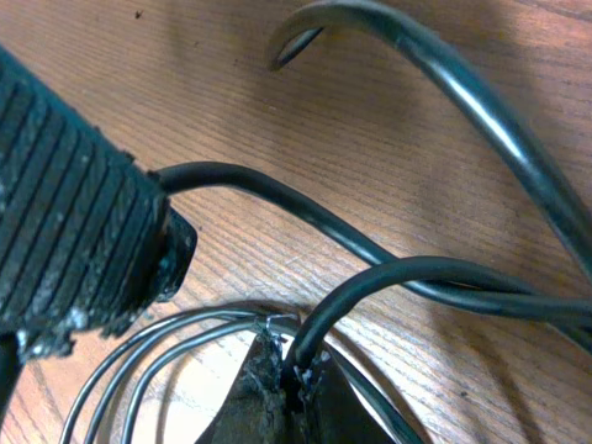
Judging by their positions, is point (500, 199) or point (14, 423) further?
point (14, 423)

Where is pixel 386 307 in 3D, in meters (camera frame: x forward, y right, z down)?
(0.155, 0.034, 0.033)

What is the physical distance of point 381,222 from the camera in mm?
162

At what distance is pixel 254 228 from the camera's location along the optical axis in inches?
7.27

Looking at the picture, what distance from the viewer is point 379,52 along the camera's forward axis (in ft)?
0.58

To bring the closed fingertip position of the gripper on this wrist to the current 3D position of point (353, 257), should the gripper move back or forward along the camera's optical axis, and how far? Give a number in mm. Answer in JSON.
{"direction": "forward", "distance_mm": 69}

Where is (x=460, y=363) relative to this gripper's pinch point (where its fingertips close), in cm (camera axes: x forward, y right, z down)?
(4.7, 6.2, 1.5)

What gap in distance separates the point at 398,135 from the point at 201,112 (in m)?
0.10

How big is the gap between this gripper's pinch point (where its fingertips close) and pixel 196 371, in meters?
0.10

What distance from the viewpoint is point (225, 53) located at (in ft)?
0.70

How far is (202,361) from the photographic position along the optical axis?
0.598 ft

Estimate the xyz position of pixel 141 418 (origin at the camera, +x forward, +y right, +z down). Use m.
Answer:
(0.190, -0.075, 0.095)

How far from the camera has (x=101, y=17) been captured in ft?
0.87

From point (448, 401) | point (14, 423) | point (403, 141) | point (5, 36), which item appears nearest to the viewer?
point (448, 401)

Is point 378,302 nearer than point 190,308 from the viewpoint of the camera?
Yes

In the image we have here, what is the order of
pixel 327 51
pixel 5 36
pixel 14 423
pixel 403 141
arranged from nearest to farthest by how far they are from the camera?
1. pixel 403 141
2. pixel 327 51
3. pixel 14 423
4. pixel 5 36

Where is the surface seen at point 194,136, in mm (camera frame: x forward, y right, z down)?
(210, -54, -46)

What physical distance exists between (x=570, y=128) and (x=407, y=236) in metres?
0.07

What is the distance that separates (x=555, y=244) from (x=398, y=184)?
5.7 cm

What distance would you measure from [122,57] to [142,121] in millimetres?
54

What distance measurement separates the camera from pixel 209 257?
0.19 meters

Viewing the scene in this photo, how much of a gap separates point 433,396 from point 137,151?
0.629 feet

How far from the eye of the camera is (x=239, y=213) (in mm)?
190

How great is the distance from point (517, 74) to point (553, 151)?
0.107ft

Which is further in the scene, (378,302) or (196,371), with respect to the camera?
(196,371)

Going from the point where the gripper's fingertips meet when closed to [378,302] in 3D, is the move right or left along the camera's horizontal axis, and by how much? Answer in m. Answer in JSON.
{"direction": "right", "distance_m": 0.036}

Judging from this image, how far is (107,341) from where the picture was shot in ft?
0.68
